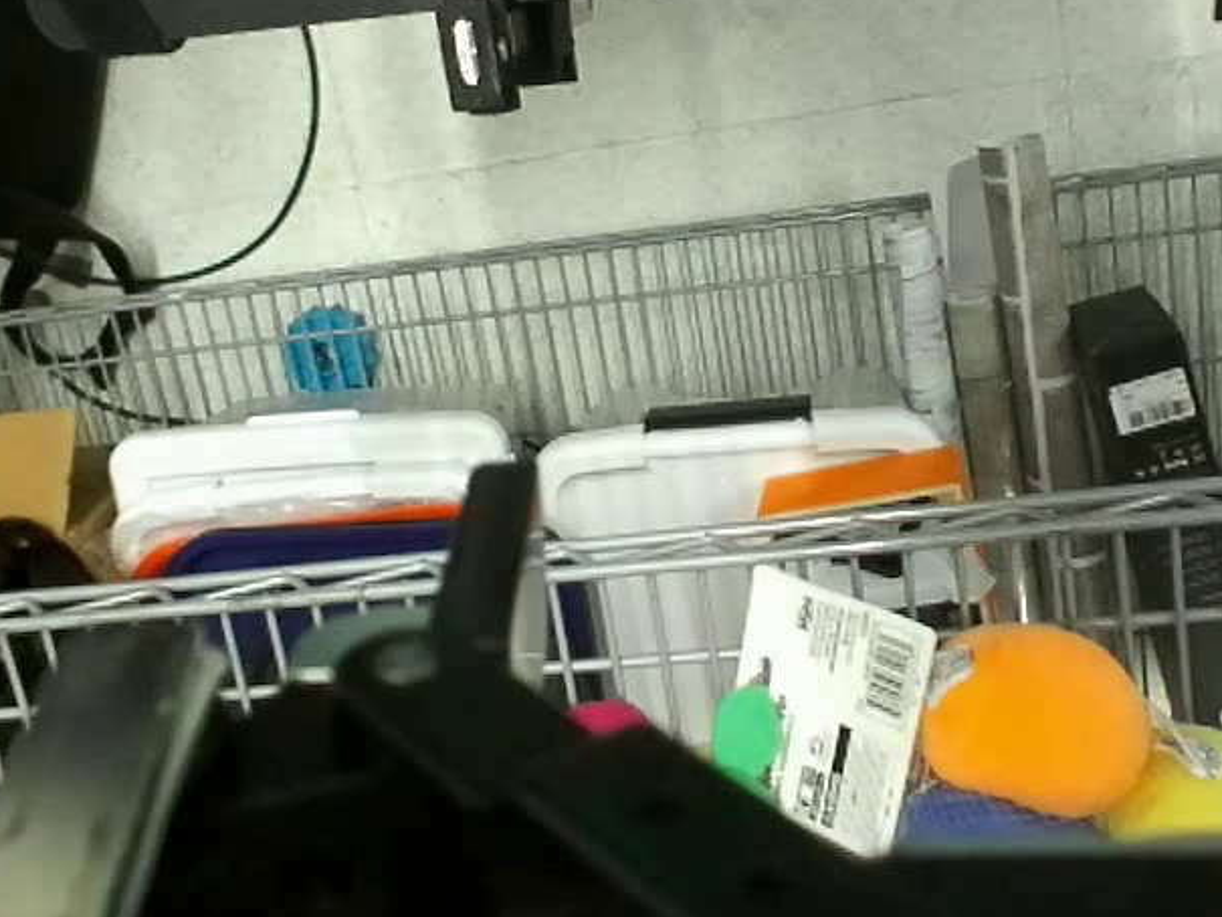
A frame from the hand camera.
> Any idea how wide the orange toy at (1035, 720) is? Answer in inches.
3.0
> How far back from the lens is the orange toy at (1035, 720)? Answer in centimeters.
52.9
